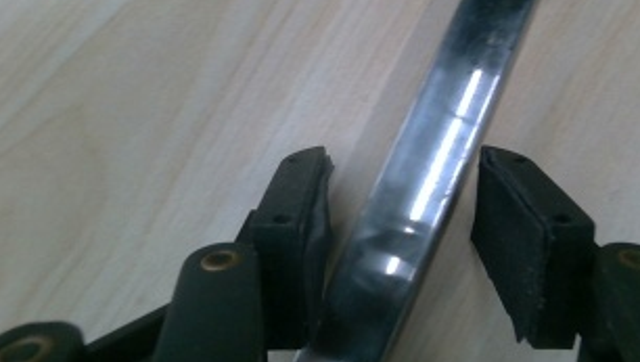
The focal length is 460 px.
Q: What depth would a depth sensor at the camera report for the utensil at <440, 155> (mm)? No need to be exact.
A: around 94 millimeters
Q: What depth would a depth sensor at the camera report for point <272, 312> (mm)? No need to be exact.
A: around 78 millimeters
Q: What depth would a depth sensor at the camera report for point <24, 28> (mm)? No need to be exact.
A: around 131 millimeters
Q: What depth would a depth sensor at the camera report for point <421, 61> (mm)? No need to be exact.
A: around 115 millimeters
Q: What depth would a depth sensor at the camera report for point <279, 333> (mm)? No need to be exact.
A: around 79 millimeters
Q: What depth would a depth sensor at the camera report for point <400, 291> (mm)? No need to be exact.
A: around 101 millimeters
